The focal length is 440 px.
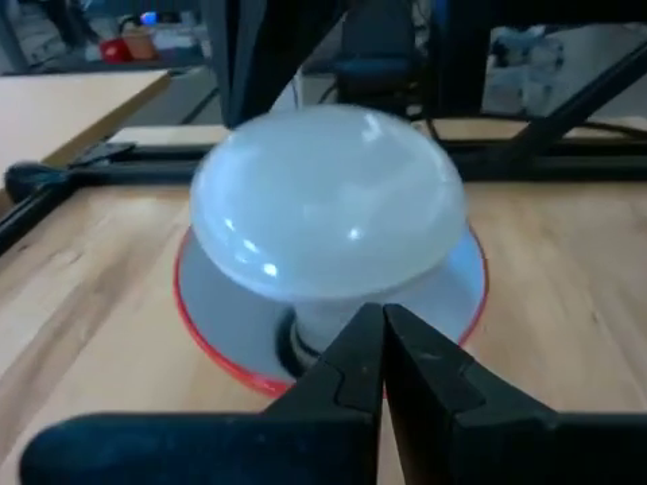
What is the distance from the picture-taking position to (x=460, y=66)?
752 millimetres

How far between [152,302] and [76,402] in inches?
3.70

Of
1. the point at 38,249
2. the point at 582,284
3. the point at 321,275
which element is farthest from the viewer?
the point at 38,249

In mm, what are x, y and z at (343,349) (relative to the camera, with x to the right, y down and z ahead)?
(4, 19, 77)

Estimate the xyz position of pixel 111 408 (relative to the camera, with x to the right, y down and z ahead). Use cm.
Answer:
(-13.5, 10.6, 28.1)

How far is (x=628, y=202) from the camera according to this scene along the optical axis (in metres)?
0.422

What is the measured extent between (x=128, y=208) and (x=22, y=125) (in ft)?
1.304

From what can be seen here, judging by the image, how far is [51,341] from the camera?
33.3cm

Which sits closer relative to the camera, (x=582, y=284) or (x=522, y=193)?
(x=582, y=284)

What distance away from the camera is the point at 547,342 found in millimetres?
292

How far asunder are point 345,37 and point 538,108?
102.26 inches

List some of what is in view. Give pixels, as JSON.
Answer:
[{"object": "socket", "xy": [299, 330]}]

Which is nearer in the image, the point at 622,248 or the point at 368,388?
the point at 368,388

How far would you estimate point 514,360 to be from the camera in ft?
0.931

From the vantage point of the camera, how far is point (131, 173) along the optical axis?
52.9 centimetres

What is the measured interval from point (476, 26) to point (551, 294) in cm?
55.5

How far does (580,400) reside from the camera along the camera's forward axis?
0.255 m

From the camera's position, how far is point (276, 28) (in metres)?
0.184
